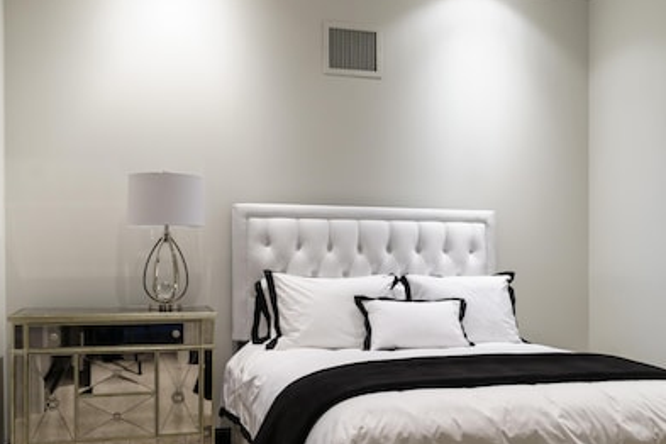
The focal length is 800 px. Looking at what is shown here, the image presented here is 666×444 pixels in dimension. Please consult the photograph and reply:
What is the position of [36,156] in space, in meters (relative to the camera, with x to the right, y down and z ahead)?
(-1.57, -0.34, 4.48)

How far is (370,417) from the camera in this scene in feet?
8.48

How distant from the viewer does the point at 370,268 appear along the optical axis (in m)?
4.80

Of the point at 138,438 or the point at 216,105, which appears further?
the point at 216,105

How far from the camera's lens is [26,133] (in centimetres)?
448

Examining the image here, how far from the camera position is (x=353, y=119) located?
495 centimetres

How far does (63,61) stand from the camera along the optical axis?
4.55 meters

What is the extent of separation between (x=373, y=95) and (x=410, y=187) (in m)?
0.61

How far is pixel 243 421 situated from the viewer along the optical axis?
3826 millimetres

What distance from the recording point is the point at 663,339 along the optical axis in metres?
4.55

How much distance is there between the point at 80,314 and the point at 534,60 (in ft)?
10.7

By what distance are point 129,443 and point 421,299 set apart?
66.2 inches

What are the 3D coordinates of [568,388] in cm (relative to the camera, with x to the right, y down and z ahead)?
(88, 62, 289)

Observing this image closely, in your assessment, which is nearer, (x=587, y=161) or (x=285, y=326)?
(x=285, y=326)

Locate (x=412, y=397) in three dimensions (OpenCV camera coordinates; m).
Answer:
(0.27, 0.60, 2.72)

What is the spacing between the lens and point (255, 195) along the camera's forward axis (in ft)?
15.6

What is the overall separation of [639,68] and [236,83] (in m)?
2.45

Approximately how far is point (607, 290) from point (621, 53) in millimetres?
1534

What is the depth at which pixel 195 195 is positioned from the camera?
13.9ft

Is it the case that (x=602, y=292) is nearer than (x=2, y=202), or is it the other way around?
(x=2, y=202)

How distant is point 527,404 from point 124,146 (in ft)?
9.21
